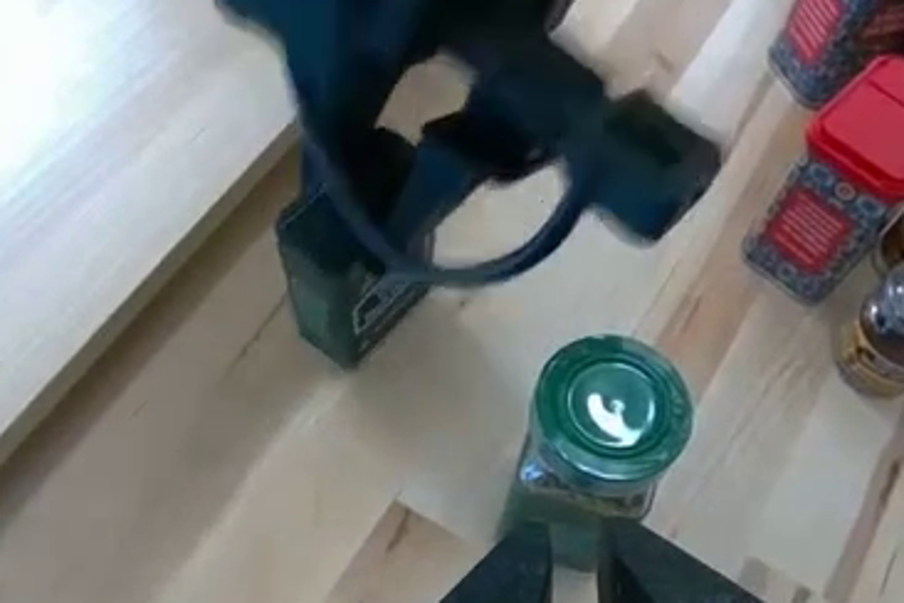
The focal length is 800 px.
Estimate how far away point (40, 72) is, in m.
0.34
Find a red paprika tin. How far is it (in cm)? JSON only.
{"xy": [887, 134], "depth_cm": 30.4}
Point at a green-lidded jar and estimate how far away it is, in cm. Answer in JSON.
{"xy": [613, 406], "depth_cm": 22.1}
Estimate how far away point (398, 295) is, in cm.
32.7
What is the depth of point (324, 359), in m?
0.34
